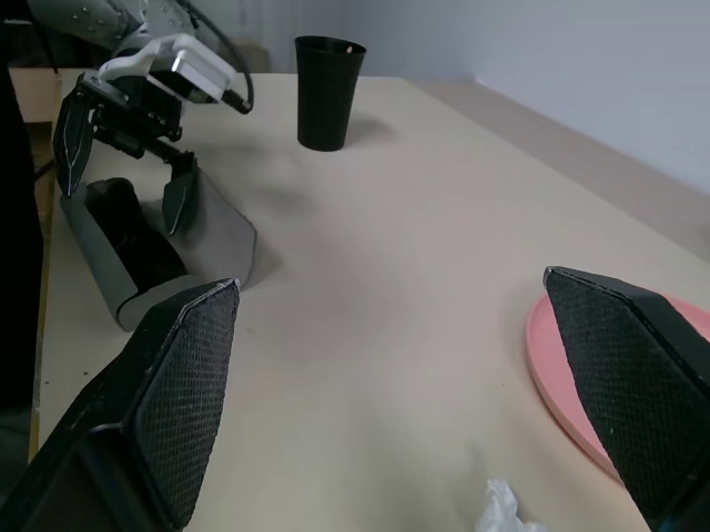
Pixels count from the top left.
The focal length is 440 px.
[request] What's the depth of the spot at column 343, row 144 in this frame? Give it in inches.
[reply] I'd estimate 21.8in.
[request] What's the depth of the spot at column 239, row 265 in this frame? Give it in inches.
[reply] I'd estimate 13.0in.
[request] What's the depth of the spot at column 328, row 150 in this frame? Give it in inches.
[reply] I'd estimate 21.3in.
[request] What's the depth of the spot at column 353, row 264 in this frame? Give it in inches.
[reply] I'd estimate 14.4in.
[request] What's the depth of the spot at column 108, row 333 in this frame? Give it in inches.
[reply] I'd estimate 10.9in.
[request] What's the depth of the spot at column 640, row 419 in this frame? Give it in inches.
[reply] I'd estimate 2.7in.
